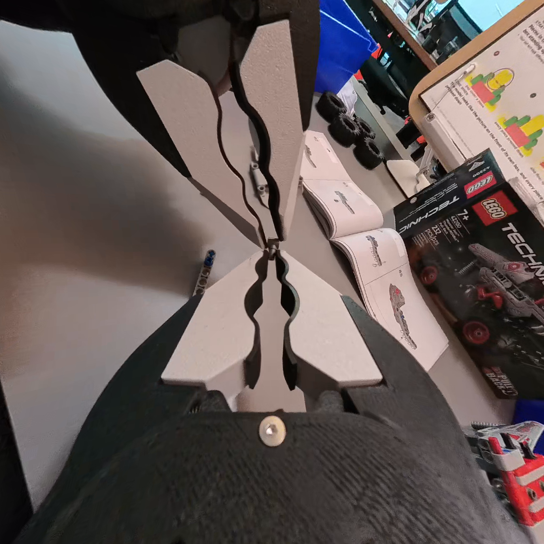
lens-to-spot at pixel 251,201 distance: 0.251 metres
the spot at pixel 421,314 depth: 0.319 metres
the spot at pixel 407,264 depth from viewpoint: 0.335 metres
